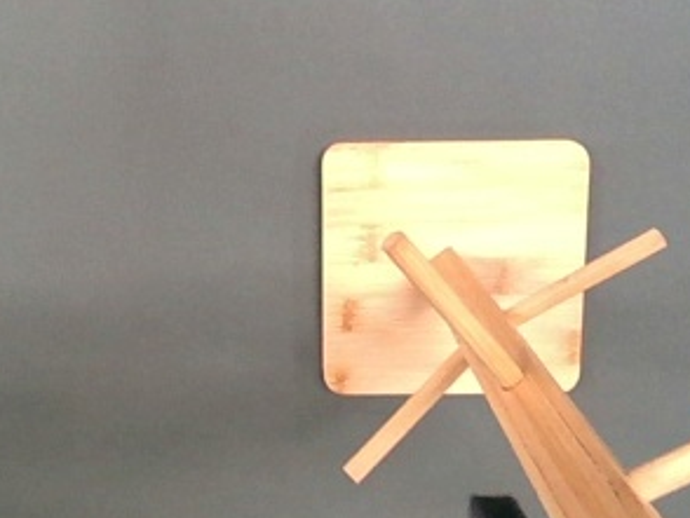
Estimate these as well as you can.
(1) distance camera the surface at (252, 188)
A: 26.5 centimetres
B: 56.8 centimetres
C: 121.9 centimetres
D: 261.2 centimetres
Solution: B
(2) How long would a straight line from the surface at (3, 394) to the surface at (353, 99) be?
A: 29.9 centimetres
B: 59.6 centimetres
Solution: A
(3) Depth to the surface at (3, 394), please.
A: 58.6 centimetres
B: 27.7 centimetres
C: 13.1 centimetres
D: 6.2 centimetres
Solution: A
